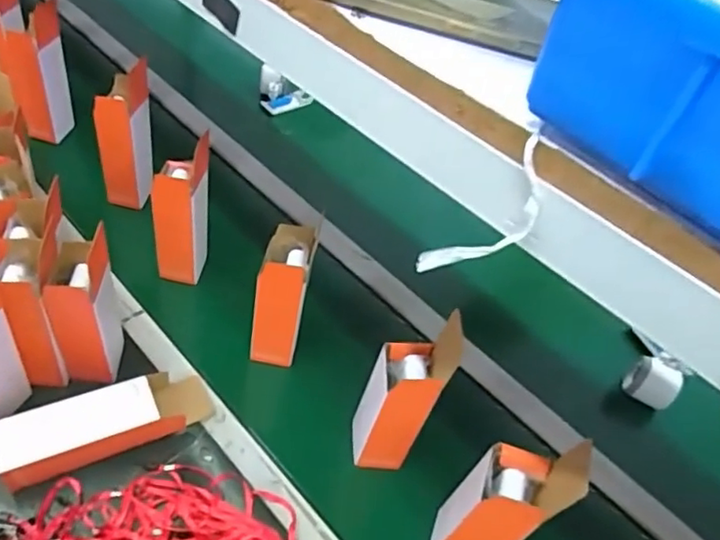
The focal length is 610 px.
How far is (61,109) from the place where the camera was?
1012mm

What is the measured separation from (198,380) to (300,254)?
21.4 centimetres

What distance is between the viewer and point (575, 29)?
246mm

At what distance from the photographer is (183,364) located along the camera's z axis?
0.781 meters

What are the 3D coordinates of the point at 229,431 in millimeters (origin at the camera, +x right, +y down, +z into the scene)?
(-163, 201, 737)

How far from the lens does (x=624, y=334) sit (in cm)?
100.4

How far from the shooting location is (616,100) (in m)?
0.250

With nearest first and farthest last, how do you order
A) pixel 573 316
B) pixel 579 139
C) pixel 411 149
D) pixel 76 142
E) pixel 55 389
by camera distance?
pixel 579 139, pixel 411 149, pixel 55 389, pixel 573 316, pixel 76 142

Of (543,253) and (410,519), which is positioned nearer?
(543,253)

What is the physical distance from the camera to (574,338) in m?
1.028

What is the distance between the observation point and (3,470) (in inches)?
23.47

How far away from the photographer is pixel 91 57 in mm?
1296

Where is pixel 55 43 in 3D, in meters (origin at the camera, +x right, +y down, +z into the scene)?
(-0.500, -0.371, 0.956)

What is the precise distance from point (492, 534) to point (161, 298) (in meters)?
0.559

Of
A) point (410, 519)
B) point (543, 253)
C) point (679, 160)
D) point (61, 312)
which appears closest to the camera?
point (679, 160)

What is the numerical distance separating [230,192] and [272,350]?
41.0cm

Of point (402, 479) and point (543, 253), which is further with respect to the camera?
point (402, 479)

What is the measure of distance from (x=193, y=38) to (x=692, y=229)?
4.187ft

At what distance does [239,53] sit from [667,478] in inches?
41.31

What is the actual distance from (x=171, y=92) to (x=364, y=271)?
1.858 feet

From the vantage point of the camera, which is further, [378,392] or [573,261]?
[378,392]

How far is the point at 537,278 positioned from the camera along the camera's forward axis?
1037 mm

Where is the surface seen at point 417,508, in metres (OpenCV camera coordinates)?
(0.072, 0.311, 0.801)
